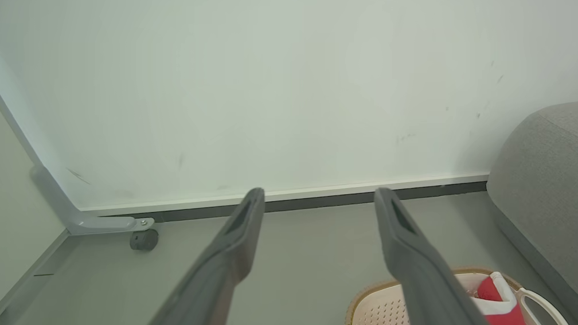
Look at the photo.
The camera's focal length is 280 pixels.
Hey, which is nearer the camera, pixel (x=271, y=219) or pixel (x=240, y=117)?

pixel (x=240, y=117)

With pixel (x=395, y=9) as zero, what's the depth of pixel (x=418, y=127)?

12.3 cm

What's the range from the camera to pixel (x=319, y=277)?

60.7 cm

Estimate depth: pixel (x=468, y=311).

5.8 cm

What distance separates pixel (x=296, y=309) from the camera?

55.0 cm

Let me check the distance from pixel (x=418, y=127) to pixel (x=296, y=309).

52.4 cm

